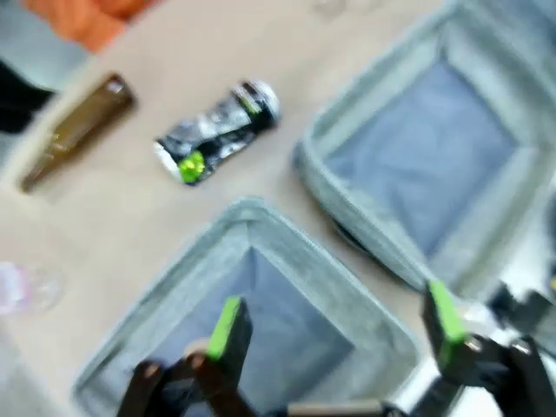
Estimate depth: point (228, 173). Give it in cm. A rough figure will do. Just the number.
34
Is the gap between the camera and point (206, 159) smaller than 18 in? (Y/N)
Y.
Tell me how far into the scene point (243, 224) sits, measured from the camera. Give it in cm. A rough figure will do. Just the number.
31
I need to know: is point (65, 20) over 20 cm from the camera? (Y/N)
Y.
